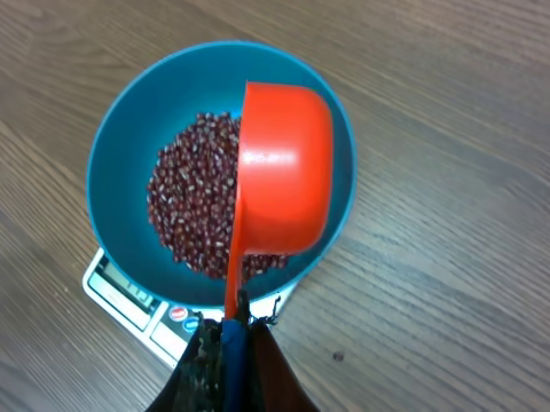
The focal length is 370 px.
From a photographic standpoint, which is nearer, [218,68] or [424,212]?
[218,68]

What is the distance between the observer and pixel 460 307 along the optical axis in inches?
11.24

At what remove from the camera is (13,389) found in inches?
12.17

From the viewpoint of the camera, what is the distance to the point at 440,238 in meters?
0.30

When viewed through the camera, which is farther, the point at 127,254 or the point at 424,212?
the point at 424,212

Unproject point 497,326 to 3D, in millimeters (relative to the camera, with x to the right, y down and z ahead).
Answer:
(159, 87, 280)

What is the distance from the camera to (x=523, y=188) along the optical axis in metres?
0.30

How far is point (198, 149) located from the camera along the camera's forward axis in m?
0.28

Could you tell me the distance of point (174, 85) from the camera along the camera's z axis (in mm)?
257

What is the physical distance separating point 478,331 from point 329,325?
106mm

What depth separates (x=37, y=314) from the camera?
0.32 m

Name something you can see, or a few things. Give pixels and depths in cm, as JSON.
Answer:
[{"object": "orange scoop", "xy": [281, 182], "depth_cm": 9.3}]

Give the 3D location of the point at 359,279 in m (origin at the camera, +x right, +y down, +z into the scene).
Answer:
(0.065, 0.058, 0.297)

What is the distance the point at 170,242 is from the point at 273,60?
0.468 feet

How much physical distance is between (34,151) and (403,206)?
35.3 cm

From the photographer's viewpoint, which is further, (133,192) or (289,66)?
(133,192)

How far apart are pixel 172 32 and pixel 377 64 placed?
0.20 metres

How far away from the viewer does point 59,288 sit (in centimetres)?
32.3
